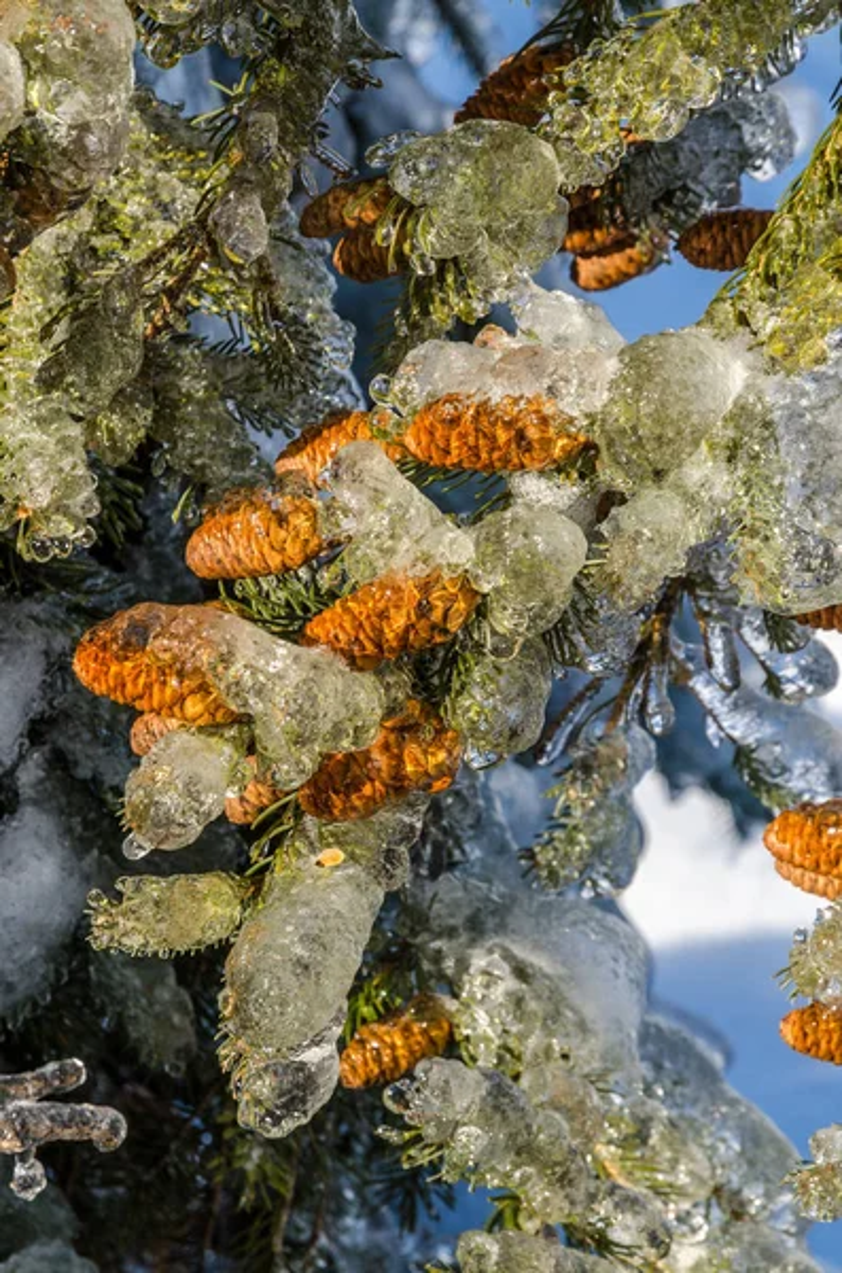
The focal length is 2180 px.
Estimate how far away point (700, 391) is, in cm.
53.2
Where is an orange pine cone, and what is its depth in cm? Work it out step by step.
Location: (493, 433)
Edge pixels: (404, 433), (592, 444)
Span in the image = sqrt((592 - 404)^2 + (444 - 433)^2) = 188 px
Real span: about 4.8 cm
Depth = focal length * real span / span in the image = 2180 * 4.8 / 188 = 55.7 cm
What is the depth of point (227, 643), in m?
0.557
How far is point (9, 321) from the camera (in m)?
0.596
